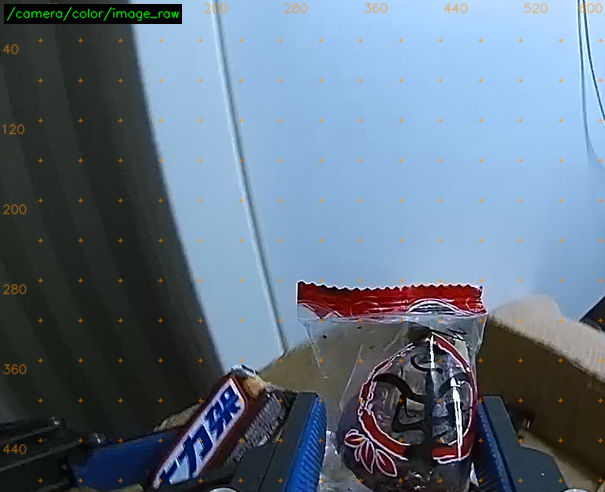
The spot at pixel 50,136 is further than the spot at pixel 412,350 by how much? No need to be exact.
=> 17 cm.
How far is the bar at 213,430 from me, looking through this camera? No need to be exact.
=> 15 cm.
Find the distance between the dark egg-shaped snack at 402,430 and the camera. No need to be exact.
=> 10 cm.
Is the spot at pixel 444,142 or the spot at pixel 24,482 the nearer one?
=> The spot at pixel 24,482.
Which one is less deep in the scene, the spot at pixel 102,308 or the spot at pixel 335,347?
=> The spot at pixel 335,347.
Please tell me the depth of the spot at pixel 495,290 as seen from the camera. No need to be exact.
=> 38 cm.
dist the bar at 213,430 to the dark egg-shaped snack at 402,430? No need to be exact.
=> 8 cm.
